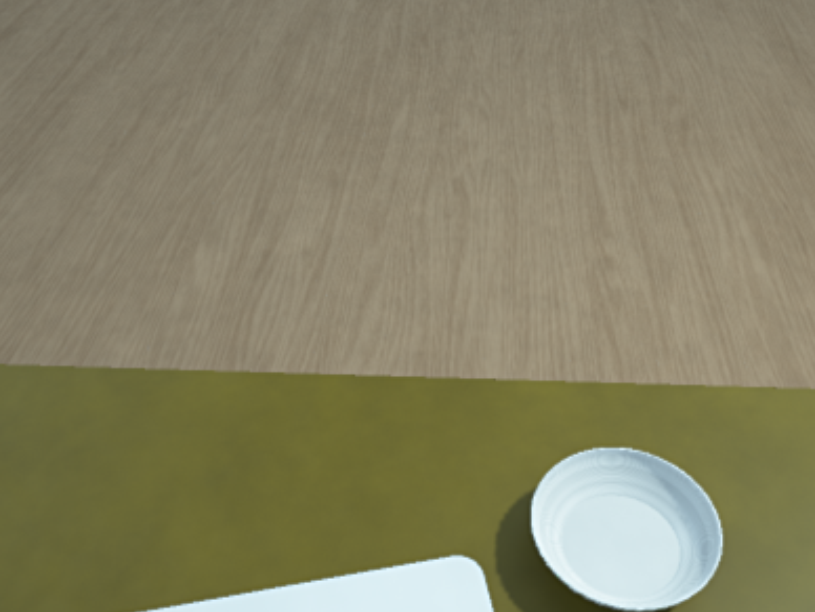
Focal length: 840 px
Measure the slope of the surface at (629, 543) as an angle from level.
Approx. 0 degrees
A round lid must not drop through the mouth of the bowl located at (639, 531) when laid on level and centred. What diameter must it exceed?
Approx. 10.6 centimeters
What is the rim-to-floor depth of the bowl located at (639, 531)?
Approx. 2.3 centimeters
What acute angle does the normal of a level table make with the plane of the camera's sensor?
Approx. 41 degrees
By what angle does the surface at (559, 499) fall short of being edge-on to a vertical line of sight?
Approx. 45 degrees
